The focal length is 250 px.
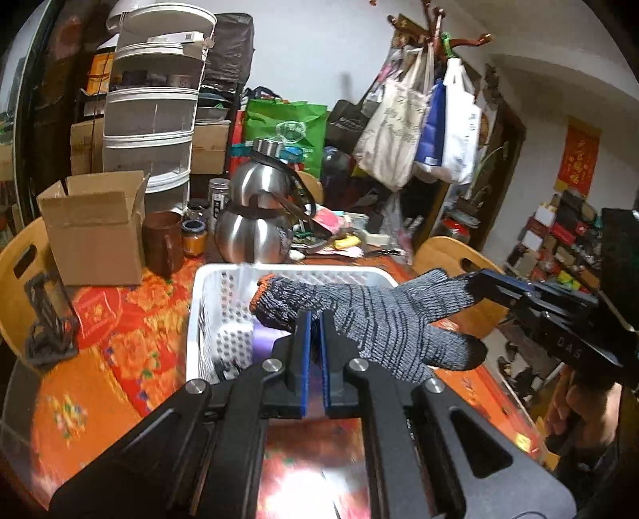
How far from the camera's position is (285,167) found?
436mm

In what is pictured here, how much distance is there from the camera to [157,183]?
0.439 meters

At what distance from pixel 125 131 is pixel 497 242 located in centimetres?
351.6

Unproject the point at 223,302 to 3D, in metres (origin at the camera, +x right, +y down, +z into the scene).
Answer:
(-0.136, 0.076, 0.352)

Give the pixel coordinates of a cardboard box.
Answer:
(95,236)

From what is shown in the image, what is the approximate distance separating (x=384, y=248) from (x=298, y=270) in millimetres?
489

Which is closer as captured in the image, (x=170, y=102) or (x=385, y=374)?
(x=385, y=374)

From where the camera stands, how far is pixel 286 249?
49.5 cm

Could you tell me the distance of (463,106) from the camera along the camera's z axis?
65.6 cm

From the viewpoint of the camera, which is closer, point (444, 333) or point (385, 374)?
point (385, 374)

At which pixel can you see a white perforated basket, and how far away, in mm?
(224, 288), 342 mm

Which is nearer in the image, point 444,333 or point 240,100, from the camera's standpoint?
point 444,333

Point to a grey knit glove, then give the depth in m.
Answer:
(375,315), 0.144 m

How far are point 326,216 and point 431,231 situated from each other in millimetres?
1883

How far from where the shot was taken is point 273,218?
18.08 inches

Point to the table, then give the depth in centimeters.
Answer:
[119, 343], 28.3 centimeters

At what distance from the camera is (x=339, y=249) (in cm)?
65.5

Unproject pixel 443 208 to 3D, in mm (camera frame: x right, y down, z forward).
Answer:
(1231, -413, 2052)

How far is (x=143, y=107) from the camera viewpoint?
33.8 cm

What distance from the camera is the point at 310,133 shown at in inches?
39.49

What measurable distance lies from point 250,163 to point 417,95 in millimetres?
655
